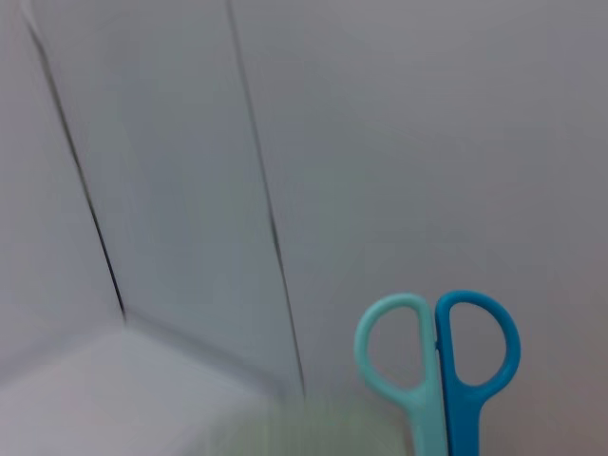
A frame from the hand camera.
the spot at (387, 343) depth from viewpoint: 527 millimeters
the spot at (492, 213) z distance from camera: 407 millimeters
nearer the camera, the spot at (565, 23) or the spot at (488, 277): the spot at (565, 23)
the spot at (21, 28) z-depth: 752 millimeters
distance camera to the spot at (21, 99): 768 millimeters
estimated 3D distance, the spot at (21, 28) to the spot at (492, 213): 659 millimeters
